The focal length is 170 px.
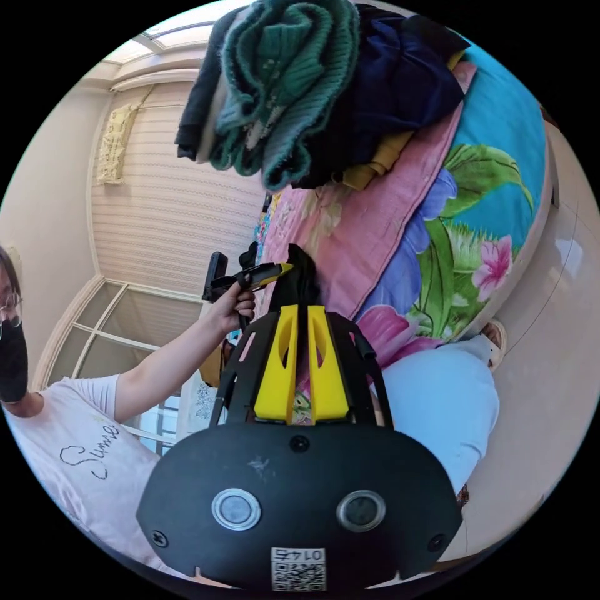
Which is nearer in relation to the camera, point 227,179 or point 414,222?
point 414,222

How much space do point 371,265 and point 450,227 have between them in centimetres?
8.7

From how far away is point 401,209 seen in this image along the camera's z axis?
0.13 metres

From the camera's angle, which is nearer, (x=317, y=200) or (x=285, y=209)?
(x=317, y=200)

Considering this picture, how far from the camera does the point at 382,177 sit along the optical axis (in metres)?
0.14

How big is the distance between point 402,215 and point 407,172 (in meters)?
0.04

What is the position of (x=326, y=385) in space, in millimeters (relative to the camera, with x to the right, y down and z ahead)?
(10, 33, 68)

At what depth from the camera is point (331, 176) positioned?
0.22 meters

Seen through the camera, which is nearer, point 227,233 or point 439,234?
point 439,234

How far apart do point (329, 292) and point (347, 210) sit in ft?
0.37

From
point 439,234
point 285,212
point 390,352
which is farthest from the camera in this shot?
point 285,212

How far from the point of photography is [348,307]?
0.21 meters

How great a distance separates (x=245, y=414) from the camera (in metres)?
0.06

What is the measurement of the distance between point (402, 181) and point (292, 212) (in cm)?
43.3

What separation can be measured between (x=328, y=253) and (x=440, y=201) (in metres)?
0.16

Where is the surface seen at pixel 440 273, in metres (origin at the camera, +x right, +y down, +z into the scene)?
(0.122, -0.029, 0.123)

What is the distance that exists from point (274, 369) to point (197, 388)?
188.4cm

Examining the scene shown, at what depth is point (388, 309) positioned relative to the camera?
162 millimetres

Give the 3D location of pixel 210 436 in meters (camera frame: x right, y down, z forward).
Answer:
(-0.030, 0.042, 0.043)

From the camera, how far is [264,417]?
0.187 ft

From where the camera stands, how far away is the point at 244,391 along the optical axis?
2.53 inches

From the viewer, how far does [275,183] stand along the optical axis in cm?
12.8

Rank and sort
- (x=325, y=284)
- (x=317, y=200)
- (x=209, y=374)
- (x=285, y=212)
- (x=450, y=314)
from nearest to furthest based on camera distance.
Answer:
(x=450, y=314) < (x=325, y=284) < (x=317, y=200) < (x=285, y=212) < (x=209, y=374)
